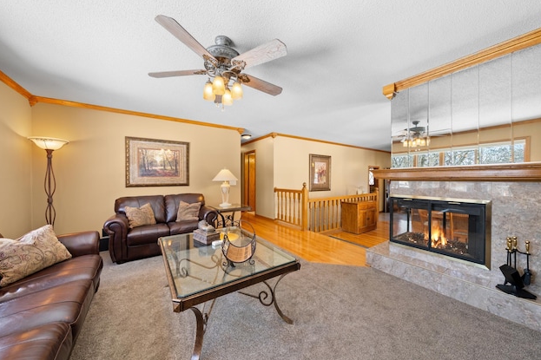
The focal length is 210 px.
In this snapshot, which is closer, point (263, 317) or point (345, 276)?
point (263, 317)

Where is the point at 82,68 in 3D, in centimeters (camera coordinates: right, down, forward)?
(-210, -124, 240)

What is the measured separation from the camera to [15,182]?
2843 millimetres

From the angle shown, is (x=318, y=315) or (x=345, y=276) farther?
(x=345, y=276)

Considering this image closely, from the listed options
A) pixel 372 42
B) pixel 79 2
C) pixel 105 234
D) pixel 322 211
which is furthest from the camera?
pixel 322 211

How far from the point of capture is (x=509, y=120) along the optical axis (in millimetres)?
1938

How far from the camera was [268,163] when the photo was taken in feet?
18.8

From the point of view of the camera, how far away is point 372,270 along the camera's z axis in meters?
2.70

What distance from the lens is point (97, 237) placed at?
2.26 m

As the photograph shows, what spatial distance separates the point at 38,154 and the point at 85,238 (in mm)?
2230

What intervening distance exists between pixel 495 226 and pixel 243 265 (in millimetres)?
2463

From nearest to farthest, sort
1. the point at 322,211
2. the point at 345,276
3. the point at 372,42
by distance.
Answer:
the point at 372,42, the point at 345,276, the point at 322,211

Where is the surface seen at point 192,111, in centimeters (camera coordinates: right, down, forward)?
(-142, -124, 388)

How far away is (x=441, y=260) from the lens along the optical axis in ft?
7.75

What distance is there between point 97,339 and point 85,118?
3480 millimetres

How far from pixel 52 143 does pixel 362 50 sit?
4.09 metres

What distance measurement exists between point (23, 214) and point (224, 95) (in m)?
3.46

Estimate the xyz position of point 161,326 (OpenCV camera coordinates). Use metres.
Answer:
(-0.88, 1.19, 1.71)

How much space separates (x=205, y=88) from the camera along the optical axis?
190 centimetres

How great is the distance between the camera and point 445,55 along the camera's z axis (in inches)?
81.8

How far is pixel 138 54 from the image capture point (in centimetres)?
209

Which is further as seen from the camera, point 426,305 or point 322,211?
point 322,211

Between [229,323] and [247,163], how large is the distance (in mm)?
5521
